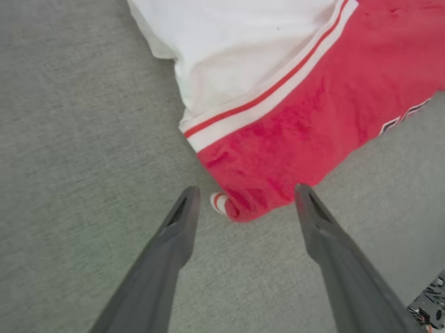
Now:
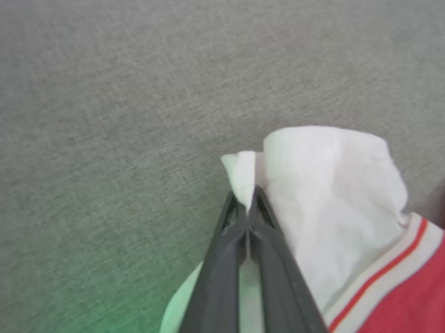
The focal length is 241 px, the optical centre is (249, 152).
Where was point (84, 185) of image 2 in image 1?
out of view
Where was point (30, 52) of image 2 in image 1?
out of view
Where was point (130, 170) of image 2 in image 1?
out of view
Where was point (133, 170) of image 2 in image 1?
out of view
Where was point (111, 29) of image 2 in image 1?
out of view
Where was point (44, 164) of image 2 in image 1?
out of view
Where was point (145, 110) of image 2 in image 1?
out of view
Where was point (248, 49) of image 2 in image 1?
out of view
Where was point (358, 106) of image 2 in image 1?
out of view
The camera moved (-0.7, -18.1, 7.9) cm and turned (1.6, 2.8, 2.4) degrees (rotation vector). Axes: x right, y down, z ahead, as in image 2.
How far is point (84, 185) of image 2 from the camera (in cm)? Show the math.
Same point in image 1: out of view, so can't triangulate
Depth ≈ 11.6 cm
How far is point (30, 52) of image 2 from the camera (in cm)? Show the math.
Same point in image 1: out of view, so can't triangulate
Depth ≈ 12.5 cm
